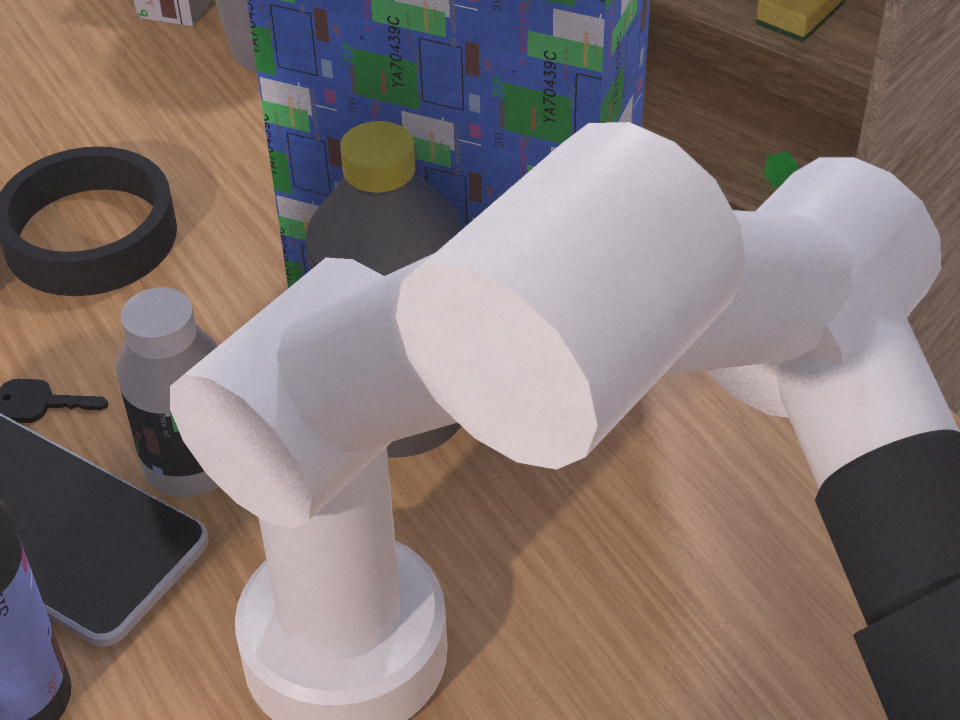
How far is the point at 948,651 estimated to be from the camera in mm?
496

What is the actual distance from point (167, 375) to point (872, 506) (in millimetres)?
311

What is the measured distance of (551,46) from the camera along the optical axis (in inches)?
25.44

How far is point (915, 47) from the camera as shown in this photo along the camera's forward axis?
49.13 inches

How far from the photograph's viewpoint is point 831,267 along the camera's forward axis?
526 mm

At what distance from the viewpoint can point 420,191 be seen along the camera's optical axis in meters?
0.68

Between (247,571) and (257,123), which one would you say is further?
(257,123)

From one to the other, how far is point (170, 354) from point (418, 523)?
135 mm

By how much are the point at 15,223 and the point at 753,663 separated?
448mm

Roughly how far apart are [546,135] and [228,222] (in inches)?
9.89

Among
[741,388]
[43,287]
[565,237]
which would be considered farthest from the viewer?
[43,287]

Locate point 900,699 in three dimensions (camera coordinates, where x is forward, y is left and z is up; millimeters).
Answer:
(508, -131, -106)

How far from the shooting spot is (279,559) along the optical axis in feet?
1.97

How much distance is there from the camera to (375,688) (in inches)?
24.84

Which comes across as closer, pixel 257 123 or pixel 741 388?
pixel 741 388

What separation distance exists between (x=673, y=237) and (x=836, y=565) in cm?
33.4

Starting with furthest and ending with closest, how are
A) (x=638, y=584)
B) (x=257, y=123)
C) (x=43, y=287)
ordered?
(x=257, y=123) > (x=43, y=287) > (x=638, y=584)

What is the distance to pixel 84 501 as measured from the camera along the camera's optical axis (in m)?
0.73

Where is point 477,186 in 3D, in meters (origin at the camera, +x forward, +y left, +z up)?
(0.715, 0.001, 0.076)

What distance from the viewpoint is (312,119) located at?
2.380 feet

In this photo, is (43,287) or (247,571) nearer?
(247,571)

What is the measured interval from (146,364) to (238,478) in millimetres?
150

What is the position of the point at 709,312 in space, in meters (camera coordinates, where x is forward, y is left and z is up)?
(0.433, -0.061, 0.013)
